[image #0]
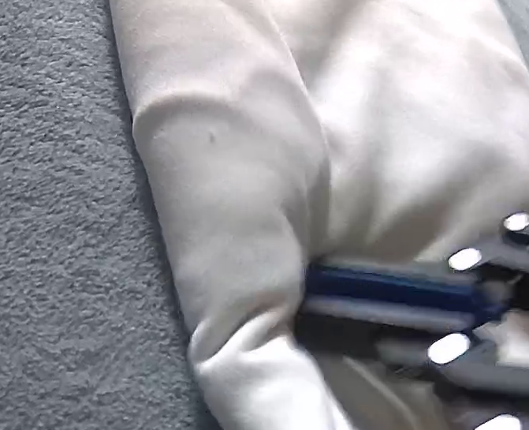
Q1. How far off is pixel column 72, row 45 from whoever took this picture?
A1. Close to 17cm.

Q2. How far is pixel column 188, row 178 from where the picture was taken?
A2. The camera is 15cm from pixel column 188, row 178.

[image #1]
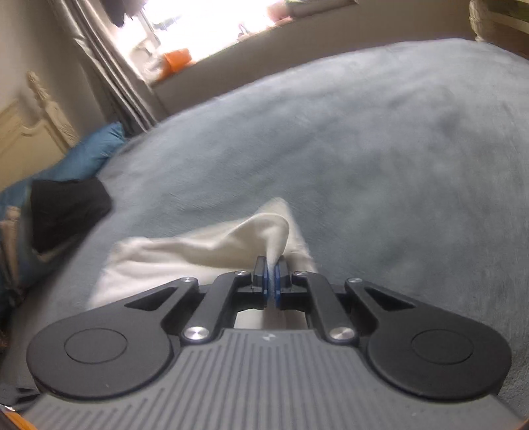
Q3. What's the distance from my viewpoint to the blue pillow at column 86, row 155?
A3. Roughly 87cm from the viewpoint.

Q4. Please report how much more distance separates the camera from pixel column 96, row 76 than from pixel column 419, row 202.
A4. Just about 108cm.

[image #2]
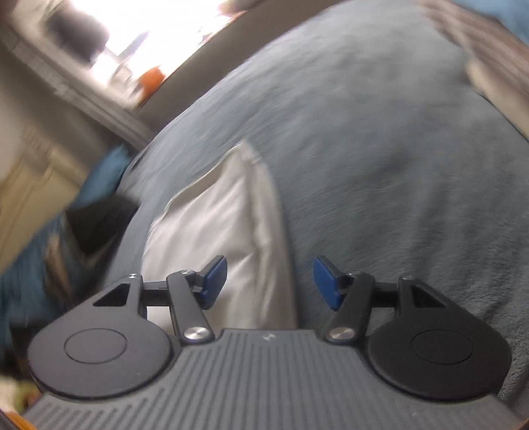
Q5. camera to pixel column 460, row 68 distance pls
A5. 17cm from the camera.

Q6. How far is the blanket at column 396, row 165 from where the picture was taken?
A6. I'd estimate 18cm.

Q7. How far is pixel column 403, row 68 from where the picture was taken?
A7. Close to 23cm.

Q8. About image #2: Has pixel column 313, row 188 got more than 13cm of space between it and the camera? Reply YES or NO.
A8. YES

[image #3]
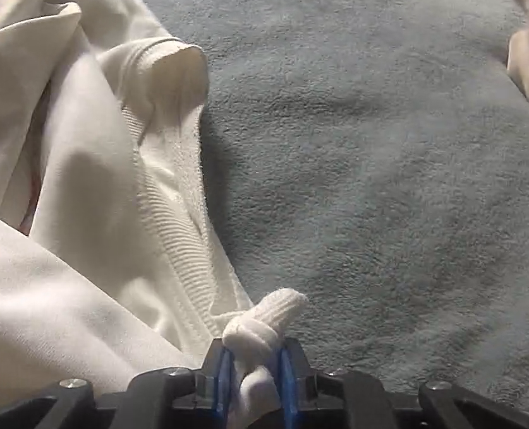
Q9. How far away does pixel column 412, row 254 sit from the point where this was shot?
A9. 20cm, roughly.

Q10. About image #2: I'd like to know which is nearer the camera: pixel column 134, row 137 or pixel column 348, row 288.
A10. Pixel column 348, row 288, by the look of it.

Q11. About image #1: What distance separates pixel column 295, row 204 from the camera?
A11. Around 21cm.

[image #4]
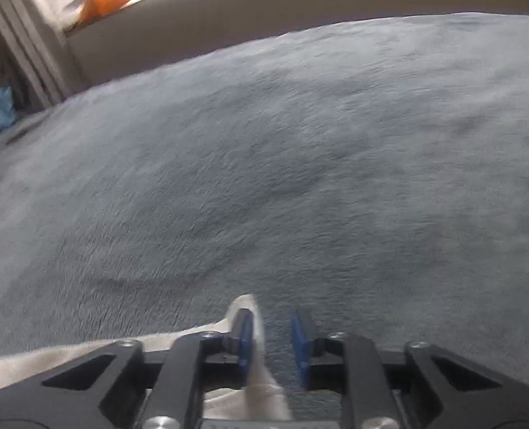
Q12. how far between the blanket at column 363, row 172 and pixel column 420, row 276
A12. Somewhere around 9cm.

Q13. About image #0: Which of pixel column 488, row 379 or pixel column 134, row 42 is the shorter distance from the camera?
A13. The closer one is pixel column 488, row 379.

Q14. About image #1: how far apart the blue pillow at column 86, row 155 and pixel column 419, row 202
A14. Roughly 119cm in a straight line.

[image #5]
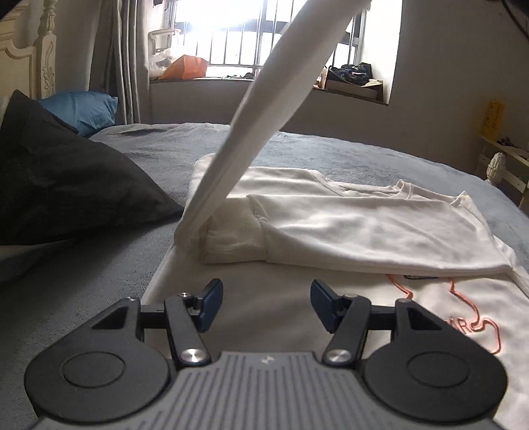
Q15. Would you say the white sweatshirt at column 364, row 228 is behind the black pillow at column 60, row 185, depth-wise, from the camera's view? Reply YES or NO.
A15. YES

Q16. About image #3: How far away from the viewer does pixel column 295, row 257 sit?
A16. Roughly 20cm.

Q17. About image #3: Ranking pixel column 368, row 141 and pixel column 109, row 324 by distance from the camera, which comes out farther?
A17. pixel column 368, row 141

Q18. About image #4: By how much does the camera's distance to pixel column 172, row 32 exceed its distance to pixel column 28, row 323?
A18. Just about 112cm.

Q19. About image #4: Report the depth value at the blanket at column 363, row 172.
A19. It's about 25cm away.

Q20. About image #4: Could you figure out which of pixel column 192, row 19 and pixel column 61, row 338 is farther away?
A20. That would be pixel column 192, row 19.

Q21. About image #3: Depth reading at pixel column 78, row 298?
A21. 12cm, roughly.

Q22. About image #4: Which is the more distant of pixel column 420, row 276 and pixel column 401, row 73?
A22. Pixel column 401, row 73, it's more distant.

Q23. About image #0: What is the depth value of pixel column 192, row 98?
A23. Somewhere near 16cm.

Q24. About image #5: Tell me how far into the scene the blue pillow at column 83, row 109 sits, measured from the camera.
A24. Close to 57cm.

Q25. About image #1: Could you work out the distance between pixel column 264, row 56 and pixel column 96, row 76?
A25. Close to 118cm.

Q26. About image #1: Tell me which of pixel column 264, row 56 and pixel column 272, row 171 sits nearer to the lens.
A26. Pixel column 272, row 171 sits closer.

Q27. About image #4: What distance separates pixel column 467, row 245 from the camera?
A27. Depth: 18cm.

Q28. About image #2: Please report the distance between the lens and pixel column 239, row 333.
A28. I'd estimate 6cm.

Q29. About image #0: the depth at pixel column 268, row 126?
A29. Depth: 16cm.

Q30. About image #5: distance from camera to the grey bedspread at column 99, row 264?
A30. It's 19cm away.

